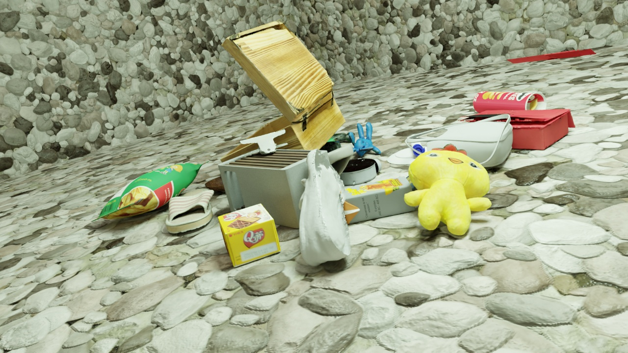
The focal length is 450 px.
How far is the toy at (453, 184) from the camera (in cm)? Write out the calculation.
Edge pixels: (450, 144), (450, 233)
Actual size ≈ 14.7 cm
Apparent size = 233 − 144 = 89 px
Distance from the camera = focal length × actual size ÷ apparent size = 450 × 14.7 ÷ 89 = 74.3 cm
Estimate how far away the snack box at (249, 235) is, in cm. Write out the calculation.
Edge pixels: (224, 242), (275, 226)
Actual size ≈ 9.3 cm
Apparent size = √((275 − 224)² + (242 − 226)²) = 53 px
Distance from the camera = focal length × actual size ÷ apparent size = 450 × 9.3 ÷ 53 = 79.0 cm
